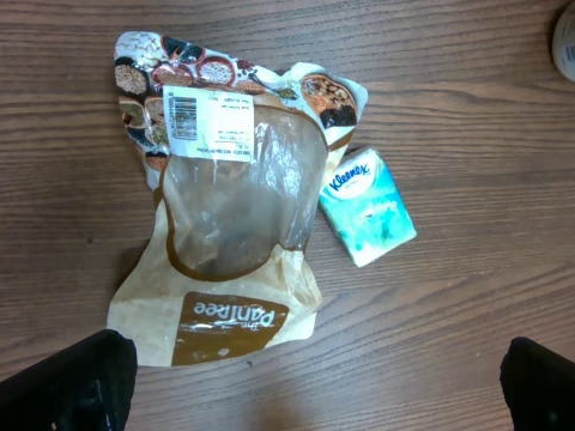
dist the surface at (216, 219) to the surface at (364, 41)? 16.3 centimeters.
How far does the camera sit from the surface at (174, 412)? 32.5 centimeters.
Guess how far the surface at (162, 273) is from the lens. 26.4 centimeters.
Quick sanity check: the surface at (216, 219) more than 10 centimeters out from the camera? Yes.
